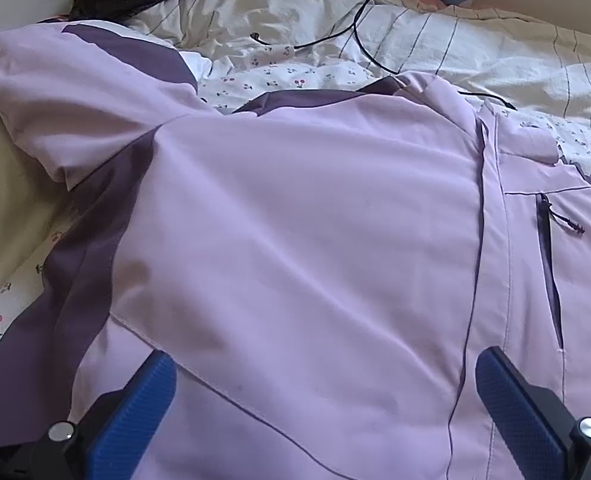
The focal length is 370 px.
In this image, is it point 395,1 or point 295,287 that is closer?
point 295,287

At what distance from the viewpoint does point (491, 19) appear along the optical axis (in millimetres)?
650

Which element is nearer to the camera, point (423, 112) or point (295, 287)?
point (295, 287)

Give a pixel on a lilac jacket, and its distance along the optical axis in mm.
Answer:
[312,234], 197 mm

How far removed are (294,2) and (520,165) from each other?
0.47 m

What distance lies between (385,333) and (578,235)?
204 millimetres

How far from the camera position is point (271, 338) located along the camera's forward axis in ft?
0.49

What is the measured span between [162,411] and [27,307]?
0.14 metres

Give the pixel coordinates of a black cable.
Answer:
[354, 22]

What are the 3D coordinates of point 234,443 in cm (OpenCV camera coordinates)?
(-2.3, 7.4, 11.8)

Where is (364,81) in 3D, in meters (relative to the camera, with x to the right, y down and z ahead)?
(0.093, -0.224, 0.477)

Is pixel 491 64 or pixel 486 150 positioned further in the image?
pixel 491 64

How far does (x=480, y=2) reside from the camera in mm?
718

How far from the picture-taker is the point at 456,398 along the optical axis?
0.546ft

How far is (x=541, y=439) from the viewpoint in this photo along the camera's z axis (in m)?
0.06

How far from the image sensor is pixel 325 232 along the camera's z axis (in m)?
0.20

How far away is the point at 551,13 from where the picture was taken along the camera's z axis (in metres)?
0.65

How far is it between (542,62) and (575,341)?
594mm

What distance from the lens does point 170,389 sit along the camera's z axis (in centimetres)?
10.6
